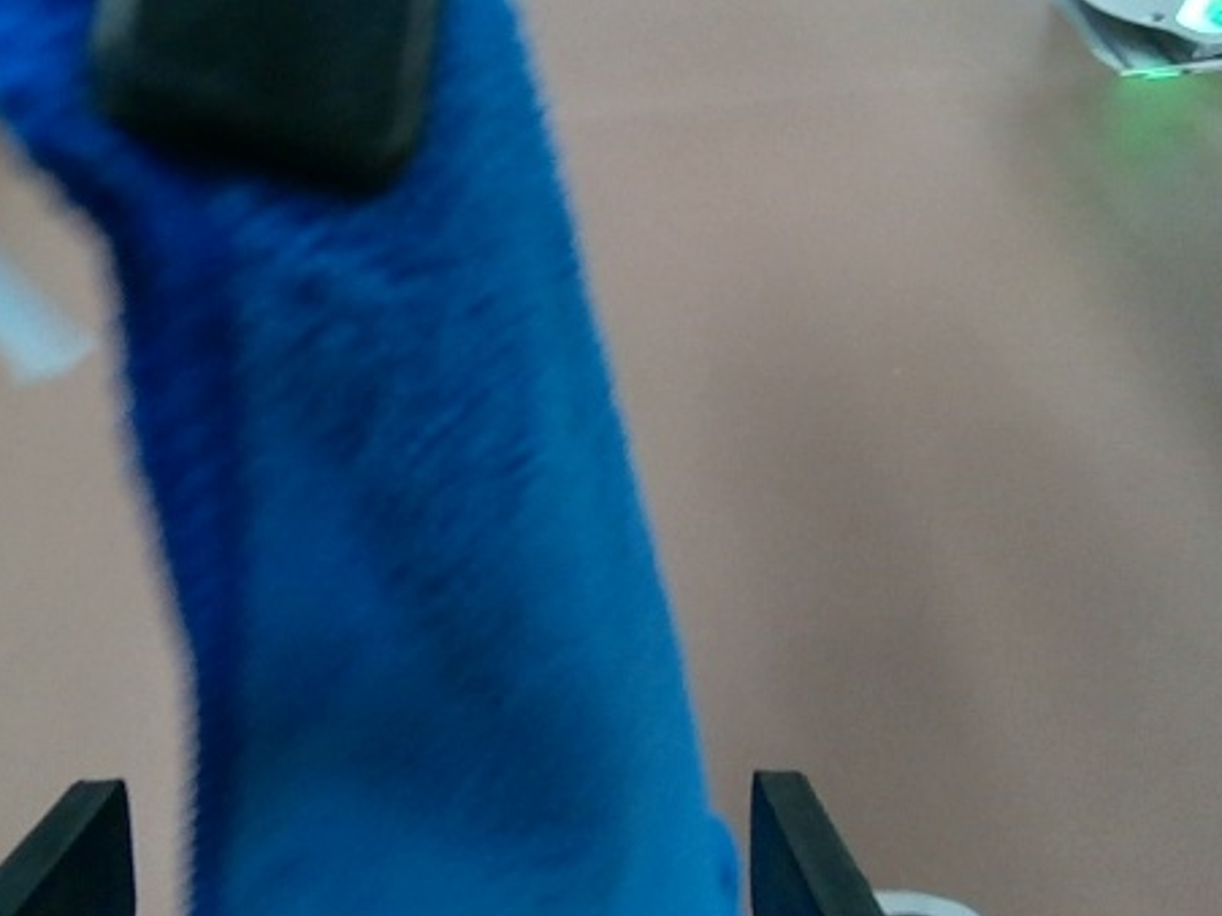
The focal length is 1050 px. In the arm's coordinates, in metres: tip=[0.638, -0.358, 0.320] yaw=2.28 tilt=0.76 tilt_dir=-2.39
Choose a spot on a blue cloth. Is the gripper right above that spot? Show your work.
Blue cloth: at (459, 838)
Where the gripper would land: (446, 799)
Gap right in the image ≈ 0.004 m
Gap up in the image ≈ -0.012 m
Image right, in the arm's axes = (cos(yaw), sin(yaw)) = (cos(2.28), sin(2.28)) = (-0.651, 0.759)
Image up, in the arm's axes = (-sin(yaw), cos(yaw)) = (-0.759, -0.651)
Move = gap right · image right + gap up · image up = 0.004 · (-0.651, 0.759) + (-0.012) · (-0.759, -0.651) = (0.007, 0.011) m
Target = tip + move = (0.638, -0.358) + (0.007, 0.011) = (0.645, -0.347) m
Length of the move = √(0.007² + 0.011²) = 0.013 m
Lined up (within 0.02 m)? 0.013 < 0.02, so yes
